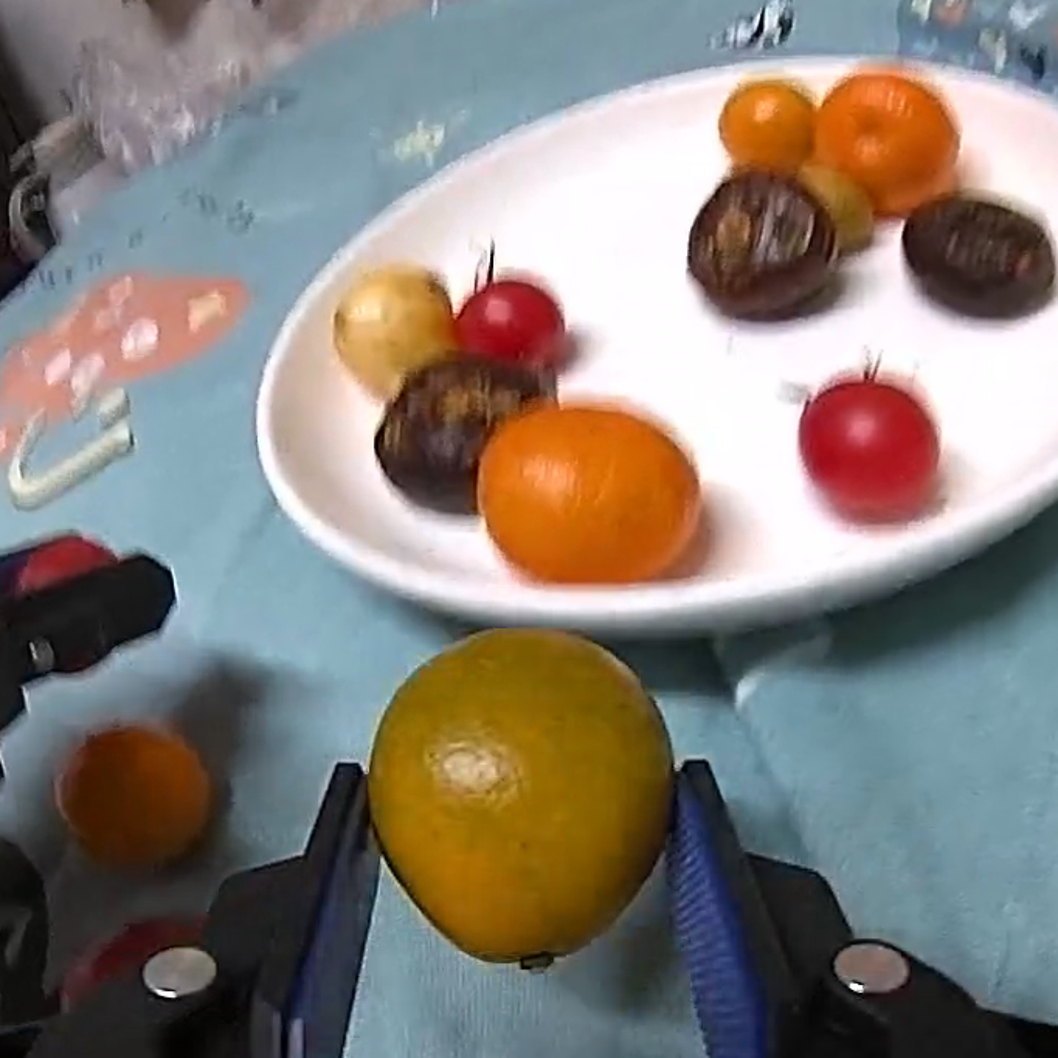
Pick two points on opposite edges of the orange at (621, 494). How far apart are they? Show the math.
Real size ≈ 4.4 cm
Edge pixels: (477, 494), (700, 494)
Size in pixels = 700 - 477 = 223 px
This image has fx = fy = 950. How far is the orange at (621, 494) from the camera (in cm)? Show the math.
Depth = focal length × real size / size in pixels = 950 × 4.4 / 223 = 18.7 cm
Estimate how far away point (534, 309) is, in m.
0.257
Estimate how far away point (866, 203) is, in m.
0.258
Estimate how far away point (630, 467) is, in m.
0.181
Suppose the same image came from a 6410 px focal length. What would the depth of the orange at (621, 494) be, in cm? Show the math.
Depth = focal length × real size / size in pixels = 6410 × 4.4 / 223 = 126.5 cm
